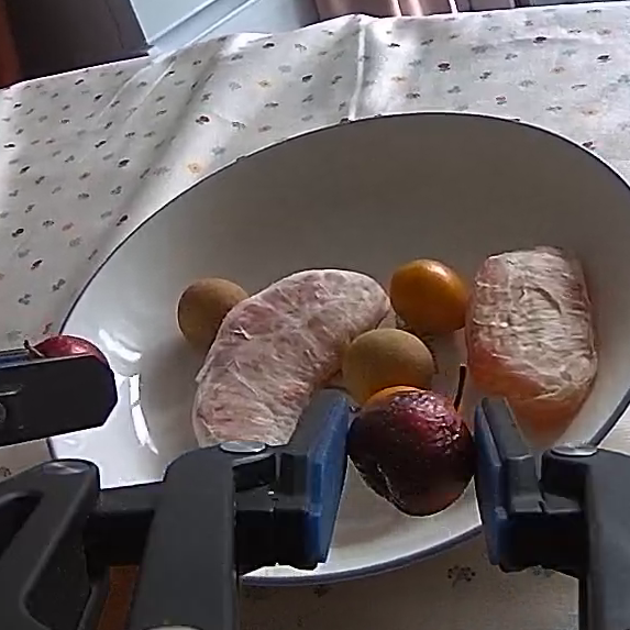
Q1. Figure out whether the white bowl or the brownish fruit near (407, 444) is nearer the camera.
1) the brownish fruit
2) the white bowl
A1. 1

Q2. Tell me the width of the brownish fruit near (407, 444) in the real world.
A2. 1.8 cm

